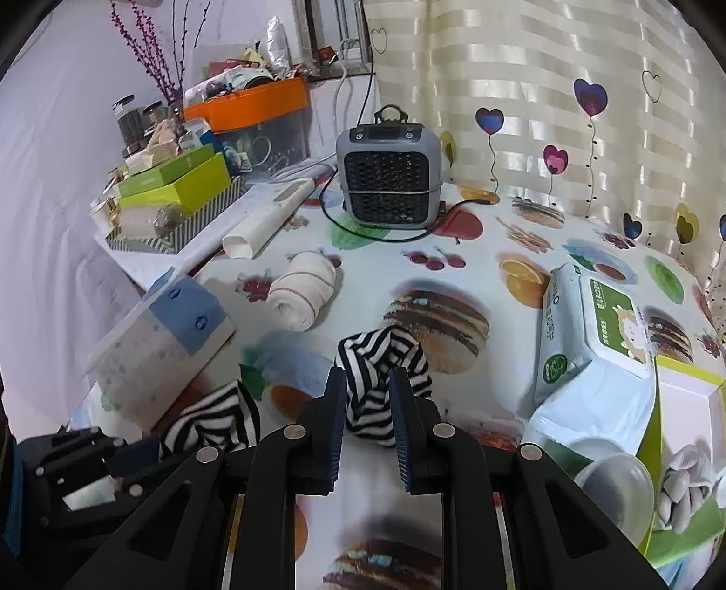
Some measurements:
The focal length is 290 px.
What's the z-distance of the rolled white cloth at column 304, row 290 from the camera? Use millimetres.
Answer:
229 mm from the camera.
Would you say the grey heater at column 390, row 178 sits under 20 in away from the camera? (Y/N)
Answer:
Y
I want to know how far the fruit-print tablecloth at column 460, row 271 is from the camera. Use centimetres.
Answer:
Depth: 29.3 cm.
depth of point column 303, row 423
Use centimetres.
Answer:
Roughly 8.5 cm.
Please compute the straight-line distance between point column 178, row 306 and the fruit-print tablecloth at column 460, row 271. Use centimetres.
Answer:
approx 27.4 cm
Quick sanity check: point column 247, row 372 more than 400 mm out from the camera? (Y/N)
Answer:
N
